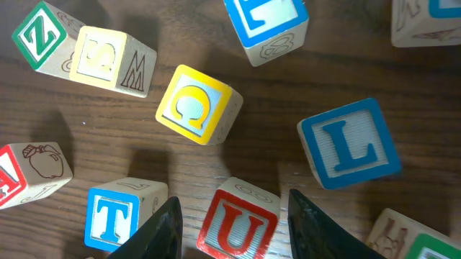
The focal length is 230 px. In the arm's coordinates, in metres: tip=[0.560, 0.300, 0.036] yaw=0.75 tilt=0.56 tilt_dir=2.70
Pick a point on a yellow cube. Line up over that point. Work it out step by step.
Yellow cube: at (112, 60)
Spot straight below the gripper: (231, 209)
Gap right in the picture ~ -0.062 m
Gap up in the picture ~ 0.071 m
Picture right, in the arm's axes = (cos(yaw), sin(yaw)) = (cos(0.75), sin(0.75)) = (0.732, 0.682)
Picture up, in the arm's axes = (-sin(yaw), cos(yaw)) = (-0.682, 0.732)
Move = gap right * picture right + gap up * picture up = -0.062 * (0.732, 0.682) + 0.071 * (-0.682, 0.732) = (-0.094, 0.010) m
New position = tip + move = (0.560, 0.300) + (-0.094, 0.010) = (0.466, 0.310) m
Distance to move = sqrt((-0.094)**2 + 0.010**2) = 0.095 m
Already lined up (within 0.02 m)? 0.095 >= 0.02, so no
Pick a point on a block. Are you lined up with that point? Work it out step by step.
Block: at (200, 103)
Spot straight below the gripper: (231, 209)
Gap right in the picture ~ -0.015 m
Gap up in the picture ~ 0.047 m
Picture right, in the arm's axes = (cos(yaw), sin(yaw)) = (cos(0.75), sin(0.75)) = (0.732, 0.682)
Picture up, in the arm's axes = (-sin(yaw), cos(yaw)) = (-0.682, 0.732)
Move = gap right * picture right + gap up * picture up = -0.015 * (0.732, 0.682) + 0.047 * (-0.682, 0.732) = (-0.043, 0.024) m
New position = tip + move = (0.560, 0.300) + (-0.043, 0.024) = (0.517, 0.324) m
Distance to move = sqrt((-0.043)**2 + 0.024**2) = 0.049 m
Lined up (within 0.02 m)? 0.049 >= 0.02, so no
